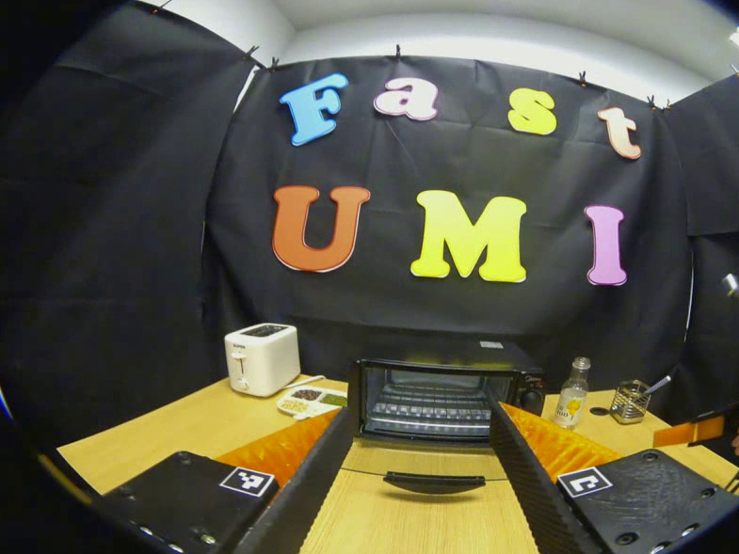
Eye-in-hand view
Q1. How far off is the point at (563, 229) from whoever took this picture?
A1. I'd say 72.9 cm.

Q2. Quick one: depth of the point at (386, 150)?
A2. Roughly 85.6 cm from the viewpoint.

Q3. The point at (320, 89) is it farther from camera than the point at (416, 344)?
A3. Yes

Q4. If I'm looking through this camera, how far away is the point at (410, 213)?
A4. About 83.0 cm from the camera.

